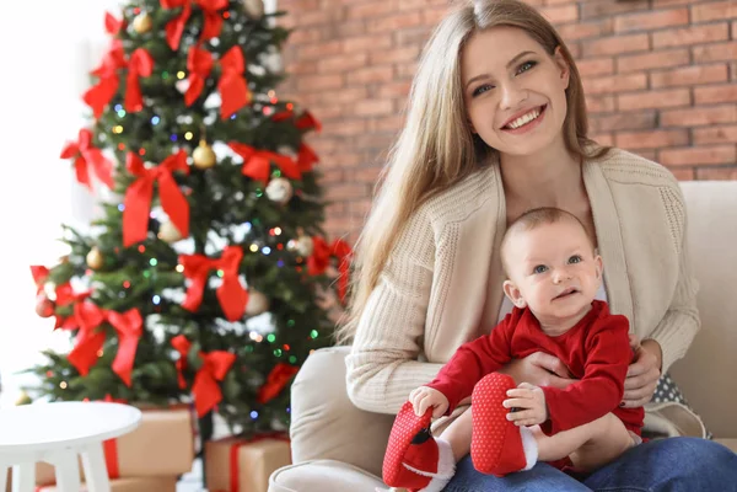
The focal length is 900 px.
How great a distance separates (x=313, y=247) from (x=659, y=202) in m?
1.34

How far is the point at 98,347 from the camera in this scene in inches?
108

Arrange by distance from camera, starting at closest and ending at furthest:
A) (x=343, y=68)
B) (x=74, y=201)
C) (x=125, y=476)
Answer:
(x=125, y=476), (x=74, y=201), (x=343, y=68)

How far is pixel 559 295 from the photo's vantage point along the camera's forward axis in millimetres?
1497

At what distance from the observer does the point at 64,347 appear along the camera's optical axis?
3416 millimetres

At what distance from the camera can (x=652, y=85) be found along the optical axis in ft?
12.2

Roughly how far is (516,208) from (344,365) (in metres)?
0.49

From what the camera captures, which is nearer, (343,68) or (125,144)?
(125,144)

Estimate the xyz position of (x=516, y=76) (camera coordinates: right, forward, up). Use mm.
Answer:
(286, 1737, 327)

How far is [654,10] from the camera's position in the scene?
369 centimetres

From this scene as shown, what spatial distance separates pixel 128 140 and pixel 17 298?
90 centimetres

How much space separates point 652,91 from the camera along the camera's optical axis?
3.73m

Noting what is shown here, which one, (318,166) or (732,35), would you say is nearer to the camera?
(732,35)

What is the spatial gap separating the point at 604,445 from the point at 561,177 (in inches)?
24.0

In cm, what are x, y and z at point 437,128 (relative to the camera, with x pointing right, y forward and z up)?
(14, 182, 24)

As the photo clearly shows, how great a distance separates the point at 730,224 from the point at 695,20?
70.7 inches

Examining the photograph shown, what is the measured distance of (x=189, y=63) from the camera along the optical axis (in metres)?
2.79

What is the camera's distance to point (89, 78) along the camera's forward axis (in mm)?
3197

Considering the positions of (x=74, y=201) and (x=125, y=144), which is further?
(x=74, y=201)

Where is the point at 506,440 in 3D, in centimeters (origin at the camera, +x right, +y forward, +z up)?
(20, 132, -29)

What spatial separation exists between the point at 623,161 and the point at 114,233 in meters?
1.61

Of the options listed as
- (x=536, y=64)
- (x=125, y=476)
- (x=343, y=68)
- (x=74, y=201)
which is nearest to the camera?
(x=536, y=64)

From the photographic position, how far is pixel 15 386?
3.48m
